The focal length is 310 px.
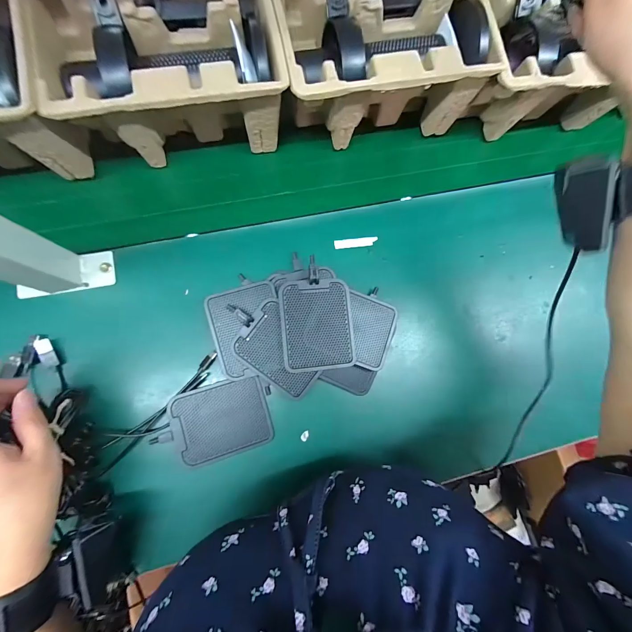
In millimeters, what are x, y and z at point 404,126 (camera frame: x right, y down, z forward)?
(123, -264, 425)

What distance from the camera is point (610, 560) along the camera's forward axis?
6.13 inches

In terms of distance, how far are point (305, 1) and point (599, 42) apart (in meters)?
0.28

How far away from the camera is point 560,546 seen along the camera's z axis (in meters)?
0.18

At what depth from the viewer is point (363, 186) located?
49.9cm

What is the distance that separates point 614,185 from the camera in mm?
219

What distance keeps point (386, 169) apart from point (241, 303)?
0.32 m

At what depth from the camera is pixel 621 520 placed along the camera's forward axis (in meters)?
0.17

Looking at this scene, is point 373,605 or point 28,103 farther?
point 28,103

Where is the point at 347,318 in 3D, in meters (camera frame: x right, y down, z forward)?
(0.036, 0.003, 0.346)

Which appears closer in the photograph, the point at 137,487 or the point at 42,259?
the point at 42,259

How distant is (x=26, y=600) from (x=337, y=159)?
0.56 metres

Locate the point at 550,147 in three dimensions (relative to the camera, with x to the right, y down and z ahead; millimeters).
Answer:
(352, -253, 459)

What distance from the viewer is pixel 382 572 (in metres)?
0.18

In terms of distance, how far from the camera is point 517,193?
0.39 metres

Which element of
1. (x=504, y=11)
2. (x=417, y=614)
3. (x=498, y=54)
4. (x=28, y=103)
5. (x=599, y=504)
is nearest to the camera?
(x=417, y=614)

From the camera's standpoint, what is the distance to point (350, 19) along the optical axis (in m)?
0.34

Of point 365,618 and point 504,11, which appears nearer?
point 365,618

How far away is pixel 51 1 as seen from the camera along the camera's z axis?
294 millimetres

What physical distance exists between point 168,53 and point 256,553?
46.2 centimetres

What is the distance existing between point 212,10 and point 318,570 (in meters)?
0.49

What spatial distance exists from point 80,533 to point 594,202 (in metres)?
0.48

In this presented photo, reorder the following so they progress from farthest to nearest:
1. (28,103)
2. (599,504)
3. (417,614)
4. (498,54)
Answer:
(498,54) > (28,103) > (599,504) > (417,614)
